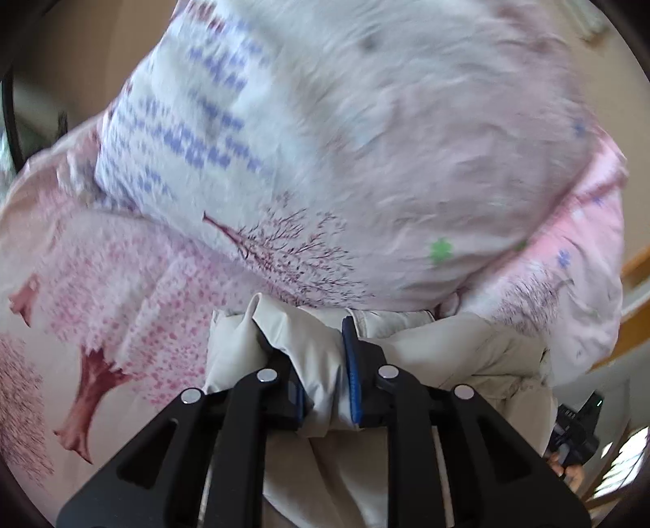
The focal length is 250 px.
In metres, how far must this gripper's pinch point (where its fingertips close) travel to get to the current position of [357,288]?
0.079

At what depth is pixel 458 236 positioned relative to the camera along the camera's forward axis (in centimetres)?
18.0

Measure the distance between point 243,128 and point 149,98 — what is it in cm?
9.0

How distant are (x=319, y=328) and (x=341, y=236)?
0.273 feet

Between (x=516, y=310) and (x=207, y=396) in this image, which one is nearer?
(x=207, y=396)

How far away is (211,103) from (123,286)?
15.5 cm

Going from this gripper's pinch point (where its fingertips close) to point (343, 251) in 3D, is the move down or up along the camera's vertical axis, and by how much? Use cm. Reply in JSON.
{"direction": "up", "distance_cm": 4.6}

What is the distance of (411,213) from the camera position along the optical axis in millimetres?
164

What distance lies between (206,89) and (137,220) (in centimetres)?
13.7

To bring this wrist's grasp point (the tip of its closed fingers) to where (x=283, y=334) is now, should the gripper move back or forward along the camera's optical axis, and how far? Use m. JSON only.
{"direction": "back", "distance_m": 0.035}

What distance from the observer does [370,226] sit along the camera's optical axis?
16.8 cm

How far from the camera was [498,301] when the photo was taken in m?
0.265

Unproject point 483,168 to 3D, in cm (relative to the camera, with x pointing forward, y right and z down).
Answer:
(14.1, 11.5, -7.0)

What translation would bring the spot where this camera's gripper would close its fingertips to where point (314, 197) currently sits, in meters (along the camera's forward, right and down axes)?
(0.025, -0.005, -0.079)

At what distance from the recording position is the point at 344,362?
9.4 centimetres

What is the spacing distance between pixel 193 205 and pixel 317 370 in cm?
14.2

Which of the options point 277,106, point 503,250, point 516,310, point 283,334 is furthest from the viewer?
point 516,310

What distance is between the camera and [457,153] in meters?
0.136

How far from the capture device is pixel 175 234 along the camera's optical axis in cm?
19.8

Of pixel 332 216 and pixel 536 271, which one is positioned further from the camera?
pixel 536 271

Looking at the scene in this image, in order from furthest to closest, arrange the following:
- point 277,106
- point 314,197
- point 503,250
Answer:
point 503,250, point 314,197, point 277,106

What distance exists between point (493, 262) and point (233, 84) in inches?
12.56

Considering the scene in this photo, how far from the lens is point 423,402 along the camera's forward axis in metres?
0.063

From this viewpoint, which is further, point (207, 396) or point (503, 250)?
point (503, 250)

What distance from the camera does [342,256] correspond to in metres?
0.183

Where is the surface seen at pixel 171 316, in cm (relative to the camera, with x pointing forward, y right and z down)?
(17.1, -12.2, 3.9)

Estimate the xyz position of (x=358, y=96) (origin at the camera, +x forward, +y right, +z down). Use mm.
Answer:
(119, 21, -98)
